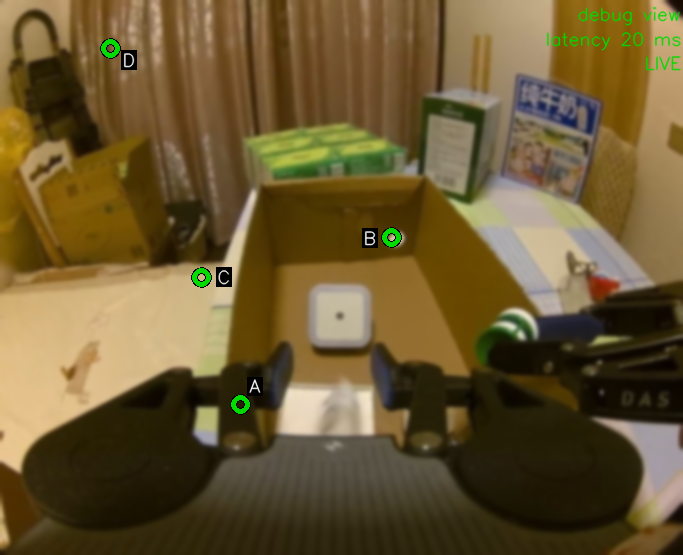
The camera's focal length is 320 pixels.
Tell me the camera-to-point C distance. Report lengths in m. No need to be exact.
0.86

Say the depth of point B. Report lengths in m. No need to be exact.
0.44

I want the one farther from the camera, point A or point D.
point D

